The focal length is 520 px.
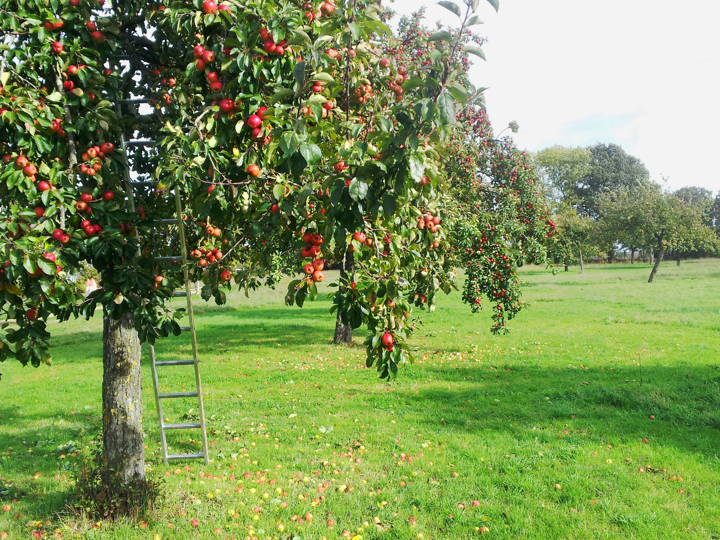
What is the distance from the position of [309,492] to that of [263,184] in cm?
317

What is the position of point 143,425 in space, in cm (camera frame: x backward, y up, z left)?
(-768, -225, 314)

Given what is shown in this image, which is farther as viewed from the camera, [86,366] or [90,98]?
[86,366]

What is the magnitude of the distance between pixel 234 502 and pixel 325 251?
10.7 feet

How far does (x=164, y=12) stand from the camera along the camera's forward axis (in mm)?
3183

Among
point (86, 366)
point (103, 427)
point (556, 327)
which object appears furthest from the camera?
point (556, 327)

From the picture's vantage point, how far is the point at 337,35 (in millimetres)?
2775

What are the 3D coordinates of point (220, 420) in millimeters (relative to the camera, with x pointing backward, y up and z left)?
(-7783, -2206, 2051)

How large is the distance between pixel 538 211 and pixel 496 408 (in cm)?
495

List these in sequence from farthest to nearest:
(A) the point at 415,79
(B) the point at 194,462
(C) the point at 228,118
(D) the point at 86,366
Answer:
(D) the point at 86,366, (B) the point at 194,462, (C) the point at 228,118, (A) the point at 415,79

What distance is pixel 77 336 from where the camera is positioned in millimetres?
18233

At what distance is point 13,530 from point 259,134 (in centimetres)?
418

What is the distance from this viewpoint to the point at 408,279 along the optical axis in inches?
144

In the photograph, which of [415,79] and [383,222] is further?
[383,222]

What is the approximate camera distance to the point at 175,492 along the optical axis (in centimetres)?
508

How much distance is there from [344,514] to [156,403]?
4795mm

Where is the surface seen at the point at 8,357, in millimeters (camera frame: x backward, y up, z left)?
(-3542, -585, 2361)

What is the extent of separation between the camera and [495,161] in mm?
11225

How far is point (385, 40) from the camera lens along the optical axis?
26.0 ft

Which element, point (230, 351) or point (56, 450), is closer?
point (56, 450)

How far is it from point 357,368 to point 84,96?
8.55 m

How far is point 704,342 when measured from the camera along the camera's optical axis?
12.0m

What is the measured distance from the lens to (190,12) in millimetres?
2960
